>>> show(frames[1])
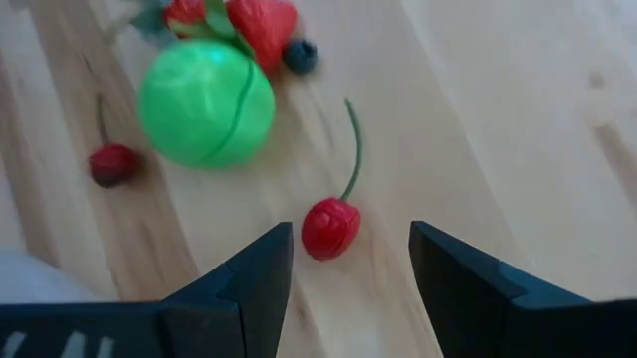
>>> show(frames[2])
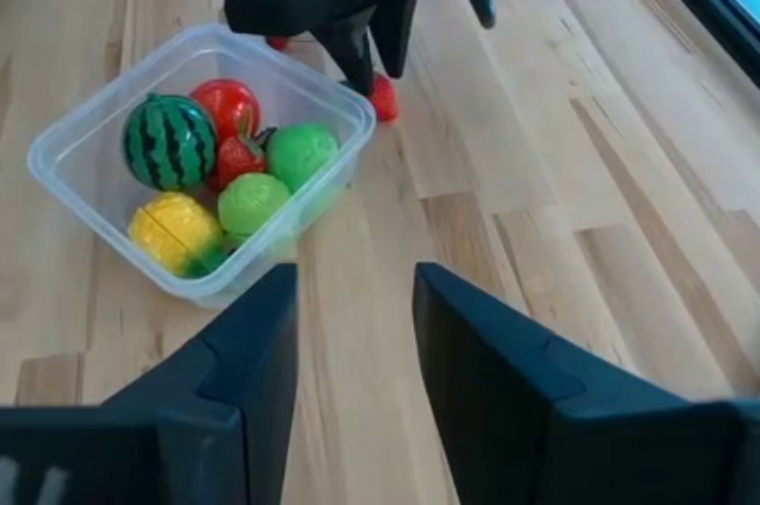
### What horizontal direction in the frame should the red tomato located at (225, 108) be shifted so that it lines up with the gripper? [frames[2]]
Right.

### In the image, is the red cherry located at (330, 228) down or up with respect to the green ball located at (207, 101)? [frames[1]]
Down.

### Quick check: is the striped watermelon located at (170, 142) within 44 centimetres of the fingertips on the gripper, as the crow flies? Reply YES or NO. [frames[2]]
YES.

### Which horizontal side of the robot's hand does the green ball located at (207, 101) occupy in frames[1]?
Left.

